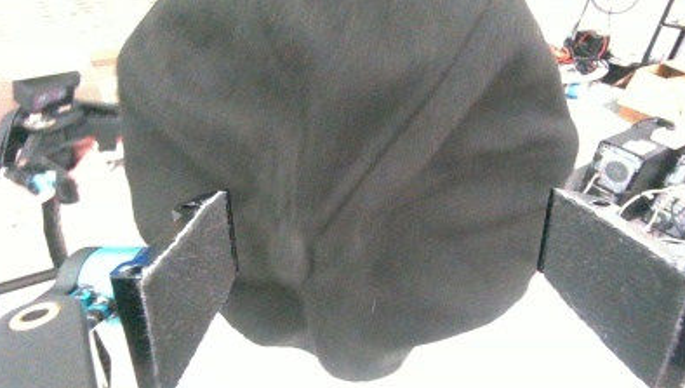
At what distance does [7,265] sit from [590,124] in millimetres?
2884

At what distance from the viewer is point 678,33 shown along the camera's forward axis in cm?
243.6

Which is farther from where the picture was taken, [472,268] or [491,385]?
[491,385]

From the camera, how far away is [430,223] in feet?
0.565

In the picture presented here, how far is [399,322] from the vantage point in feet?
0.598

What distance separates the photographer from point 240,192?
0.170 metres

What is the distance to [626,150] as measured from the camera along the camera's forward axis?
1331 millimetres

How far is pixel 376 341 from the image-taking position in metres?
0.184

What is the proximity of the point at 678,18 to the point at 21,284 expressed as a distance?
361.6 centimetres

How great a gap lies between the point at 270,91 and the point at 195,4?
5.2 centimetres

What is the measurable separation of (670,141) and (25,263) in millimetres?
2413

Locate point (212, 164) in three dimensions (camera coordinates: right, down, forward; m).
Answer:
(-0.057, -0.013, 0.167)

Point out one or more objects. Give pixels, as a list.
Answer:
- cap (345, 160)

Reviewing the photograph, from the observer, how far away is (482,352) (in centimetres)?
44.0

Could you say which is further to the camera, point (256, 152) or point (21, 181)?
point (21, 181)

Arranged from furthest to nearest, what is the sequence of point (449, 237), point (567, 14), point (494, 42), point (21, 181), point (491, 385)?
point (567, 14)
point (491, 385)
point (21, 181)
point (449, 237)
point (494, 42)

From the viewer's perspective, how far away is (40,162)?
0.325m

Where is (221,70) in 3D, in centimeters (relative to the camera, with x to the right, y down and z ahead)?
(-5.2, -5.3, 16.3)
